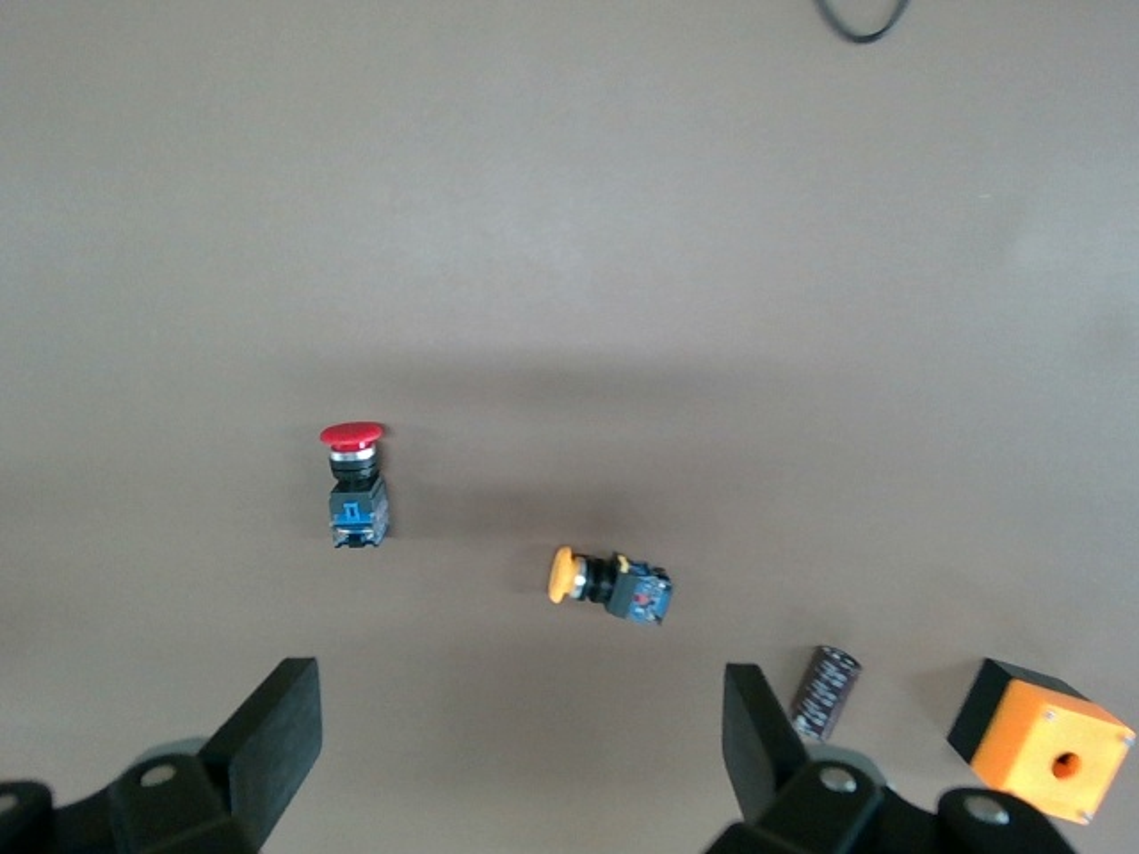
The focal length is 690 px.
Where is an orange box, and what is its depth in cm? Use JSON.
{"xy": [1038, 739], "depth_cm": 46.9}
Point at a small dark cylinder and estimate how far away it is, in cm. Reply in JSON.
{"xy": [823, 687], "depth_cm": 50.0}
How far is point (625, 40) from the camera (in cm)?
42.9
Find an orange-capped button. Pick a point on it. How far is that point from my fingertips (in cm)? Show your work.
Where the fingertips would meet: at (528, 680), depth ≈ 16.4 cm
Orange-capped button: at (607, 586), depth ≈ 47.2 cm
Ahead = object depth − fingertip depth = 47.2 − 16.4 = 30.8 cm
Right of the fingertips ≈ 3.4 cm
Down from the fingertips ≈ 4.8 cm
Distance = √(ahead² + right² + down²) = √(30.8² + 3.4² + 4.8²) = 31.4 cm
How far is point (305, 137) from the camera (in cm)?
43.1
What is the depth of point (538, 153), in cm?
44.0
